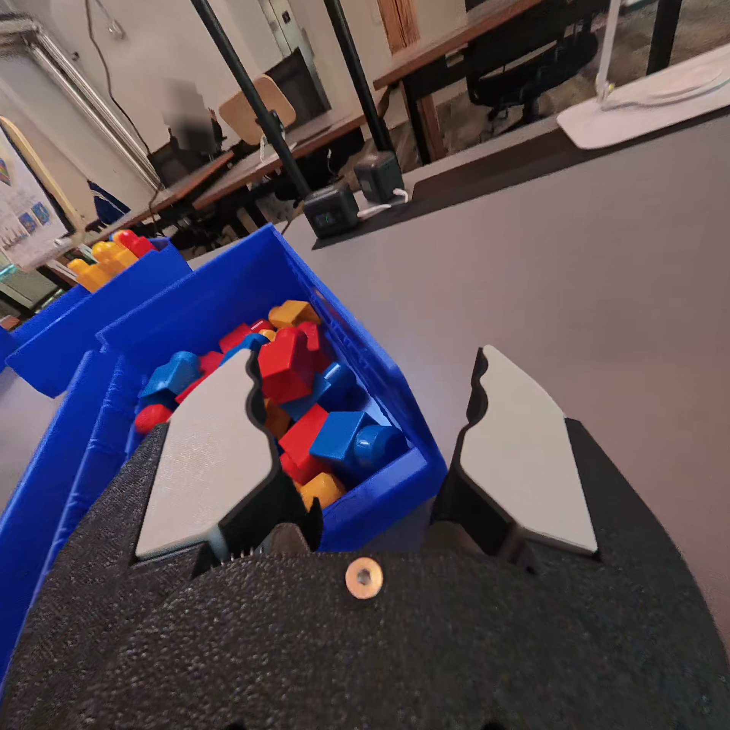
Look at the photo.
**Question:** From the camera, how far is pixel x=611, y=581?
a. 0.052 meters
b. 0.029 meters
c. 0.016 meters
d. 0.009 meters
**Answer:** a

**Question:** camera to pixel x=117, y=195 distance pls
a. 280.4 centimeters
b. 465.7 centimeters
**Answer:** b

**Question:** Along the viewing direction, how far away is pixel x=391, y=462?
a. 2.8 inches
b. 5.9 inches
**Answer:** b

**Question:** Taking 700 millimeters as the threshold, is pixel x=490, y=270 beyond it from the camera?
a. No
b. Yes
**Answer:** a

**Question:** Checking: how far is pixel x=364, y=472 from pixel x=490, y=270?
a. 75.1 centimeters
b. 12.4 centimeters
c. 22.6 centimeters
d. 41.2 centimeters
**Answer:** c

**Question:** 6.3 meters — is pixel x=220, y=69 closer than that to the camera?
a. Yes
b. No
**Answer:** a

